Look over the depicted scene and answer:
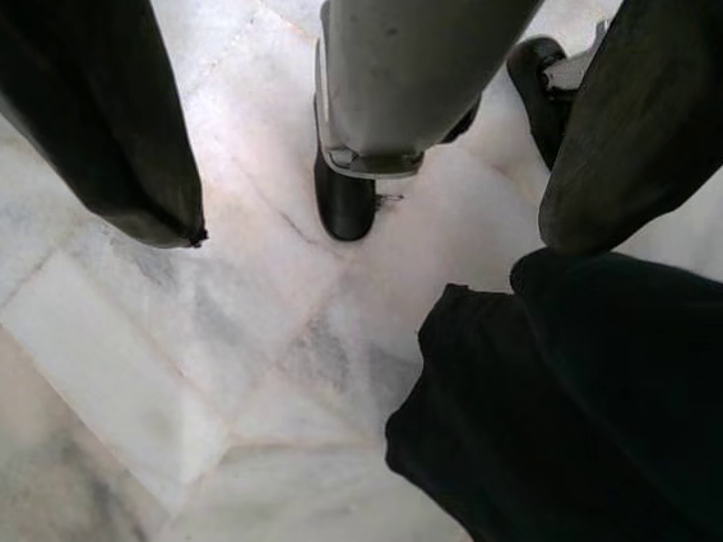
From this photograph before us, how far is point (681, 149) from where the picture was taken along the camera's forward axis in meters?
0.069

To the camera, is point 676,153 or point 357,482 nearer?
point 676,153

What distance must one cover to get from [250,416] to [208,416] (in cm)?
4.7

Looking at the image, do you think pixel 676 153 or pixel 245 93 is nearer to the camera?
pixel 676 153

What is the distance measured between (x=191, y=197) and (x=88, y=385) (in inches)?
22.20

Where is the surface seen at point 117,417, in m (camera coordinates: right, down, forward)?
(-0.273, 0.165, 0.565)

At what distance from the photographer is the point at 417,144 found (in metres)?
0.261

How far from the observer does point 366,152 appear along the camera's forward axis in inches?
11.25

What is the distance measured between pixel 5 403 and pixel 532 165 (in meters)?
0.655

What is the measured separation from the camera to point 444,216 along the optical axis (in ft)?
1.958

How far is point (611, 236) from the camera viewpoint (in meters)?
0.089

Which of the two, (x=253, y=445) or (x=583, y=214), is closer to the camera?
(x=583, y=214)

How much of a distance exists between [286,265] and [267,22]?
275 mm

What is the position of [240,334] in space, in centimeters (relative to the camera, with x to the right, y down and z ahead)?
(-13.7, 7.3, 57.8)

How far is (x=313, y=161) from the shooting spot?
58.5 centimetres

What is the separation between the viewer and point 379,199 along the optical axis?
59.1 cm

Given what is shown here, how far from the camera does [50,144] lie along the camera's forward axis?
6.6cm

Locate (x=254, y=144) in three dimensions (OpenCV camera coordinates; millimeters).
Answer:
(-121, -142, 580)

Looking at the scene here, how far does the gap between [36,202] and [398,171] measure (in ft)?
1.490

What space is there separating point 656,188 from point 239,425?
56.4 centimetres

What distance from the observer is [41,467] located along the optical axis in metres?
0.558
